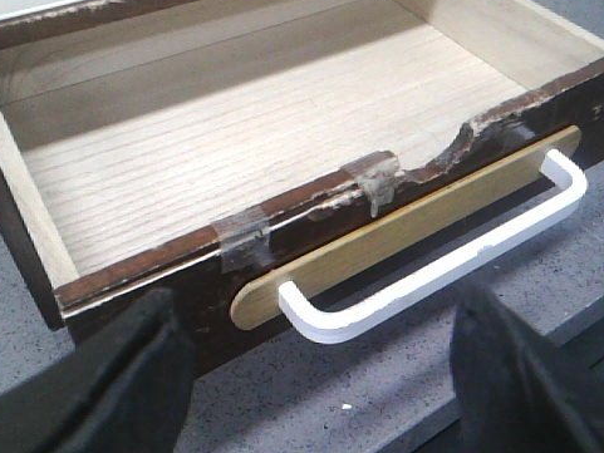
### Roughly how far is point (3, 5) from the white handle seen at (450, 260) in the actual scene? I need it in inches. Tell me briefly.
It's about 9.2 in.

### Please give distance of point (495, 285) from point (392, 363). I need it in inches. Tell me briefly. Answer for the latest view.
The distance is about 3.9 in.

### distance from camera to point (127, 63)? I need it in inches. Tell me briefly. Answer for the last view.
16.1 in or so.

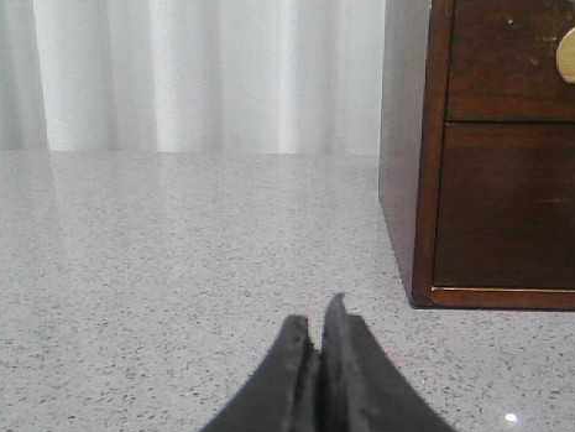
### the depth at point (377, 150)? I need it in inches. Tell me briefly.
Looks like 31.2 in.

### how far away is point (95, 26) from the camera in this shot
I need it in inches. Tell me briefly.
The depth is 29.5 in.

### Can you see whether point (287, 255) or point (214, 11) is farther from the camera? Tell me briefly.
That would be point (214, 11).

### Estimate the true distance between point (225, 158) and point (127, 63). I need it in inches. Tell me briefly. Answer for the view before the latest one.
They're about 4.5 in apart.

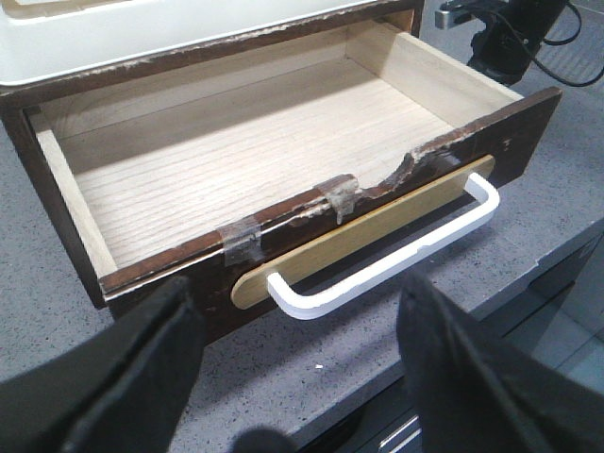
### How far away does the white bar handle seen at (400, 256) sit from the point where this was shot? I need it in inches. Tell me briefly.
Looks like 10.2 in.

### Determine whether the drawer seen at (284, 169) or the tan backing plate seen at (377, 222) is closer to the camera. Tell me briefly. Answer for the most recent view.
The tan backing plate is in front.

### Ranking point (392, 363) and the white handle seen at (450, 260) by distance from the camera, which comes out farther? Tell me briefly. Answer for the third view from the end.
It would be point (392, 363).

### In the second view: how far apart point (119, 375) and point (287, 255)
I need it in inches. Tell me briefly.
Looks like 7.1 in.

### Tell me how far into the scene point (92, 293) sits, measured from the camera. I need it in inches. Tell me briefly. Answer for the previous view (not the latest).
I'd say 15.7 in.

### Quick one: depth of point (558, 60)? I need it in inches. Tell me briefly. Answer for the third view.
29.8 in from the camera.

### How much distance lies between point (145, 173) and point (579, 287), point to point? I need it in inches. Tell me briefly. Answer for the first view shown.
That's roughly 11.9 in.

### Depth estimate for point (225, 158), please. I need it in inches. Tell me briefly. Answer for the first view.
Roughly 13.9 in from the viewpoint.

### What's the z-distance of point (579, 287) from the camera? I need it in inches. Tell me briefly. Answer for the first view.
Estimated at 16.9 in.

